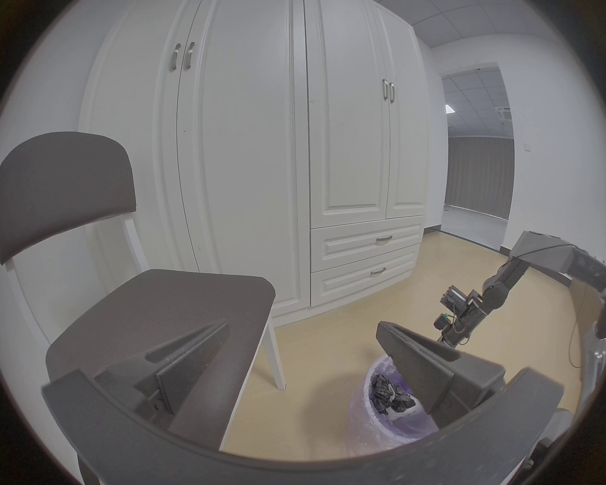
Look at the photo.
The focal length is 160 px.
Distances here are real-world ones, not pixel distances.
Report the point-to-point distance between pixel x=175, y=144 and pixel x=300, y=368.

83.5 centimetres.

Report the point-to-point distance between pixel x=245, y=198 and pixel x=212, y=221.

12.3 centimetres.

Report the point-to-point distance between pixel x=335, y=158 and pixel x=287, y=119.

21.4 centimetres.

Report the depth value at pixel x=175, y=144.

34.0 centimetres.

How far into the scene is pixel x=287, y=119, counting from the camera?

43.6 centimetres.

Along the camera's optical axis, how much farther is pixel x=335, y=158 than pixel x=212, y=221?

8.6 centimetres.

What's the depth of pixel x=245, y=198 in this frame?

47.4 centimetres.

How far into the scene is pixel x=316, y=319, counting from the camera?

75.1 centimetres.

